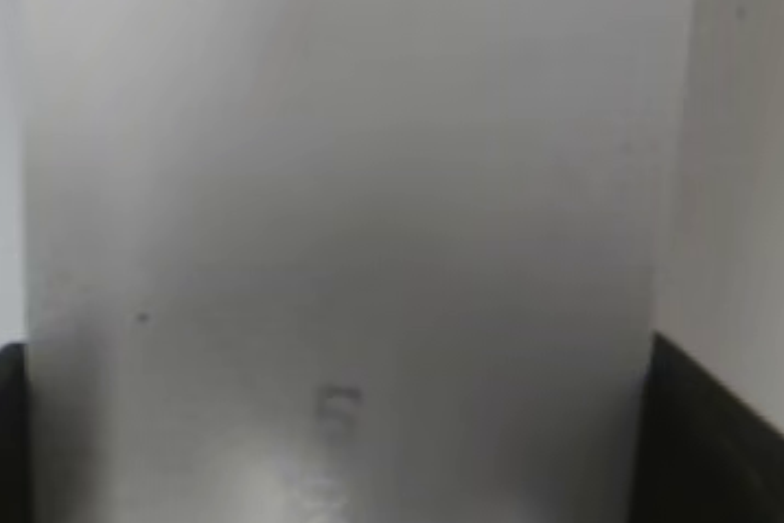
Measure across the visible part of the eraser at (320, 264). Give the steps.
Real size: about 6.3 cm
Edges: (29, 261), (653, 269)
Size in the image = sqrt((653 - 29)^2 + (269 - 261)^2) = 624 px
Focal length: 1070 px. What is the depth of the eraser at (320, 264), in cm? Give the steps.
Depth = focal length * real size / size in the image = 1070 * 6.3 / 624 = 10.8 cm
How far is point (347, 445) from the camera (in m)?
0.113
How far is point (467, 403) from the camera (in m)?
0.111
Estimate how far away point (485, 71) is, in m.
0.105
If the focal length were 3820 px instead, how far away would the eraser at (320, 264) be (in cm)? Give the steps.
Depth = focal length * real size / size in the image = 3820 * 6.3 / 624 = 38.6 cm
